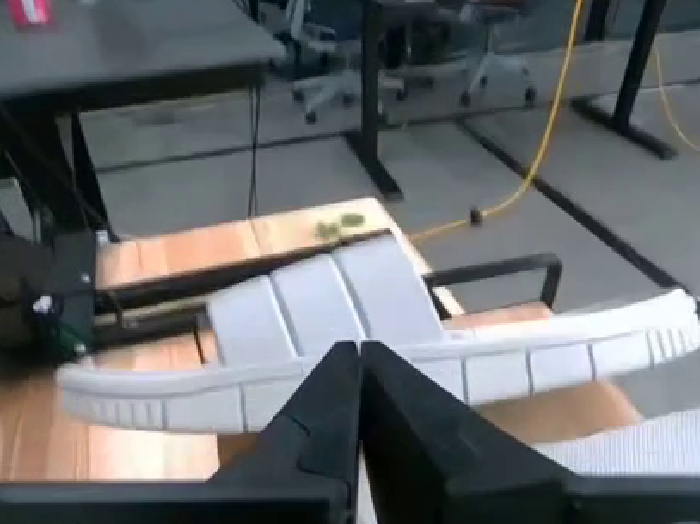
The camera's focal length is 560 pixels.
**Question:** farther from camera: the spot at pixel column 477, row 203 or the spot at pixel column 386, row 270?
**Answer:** The spot at pixel column 477, row 203.

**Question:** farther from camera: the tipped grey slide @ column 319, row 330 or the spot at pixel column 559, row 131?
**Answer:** The spot at pixel column 559, row 131.

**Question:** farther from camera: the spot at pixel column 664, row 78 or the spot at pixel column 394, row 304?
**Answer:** The spot at pixel column 664, row 78.

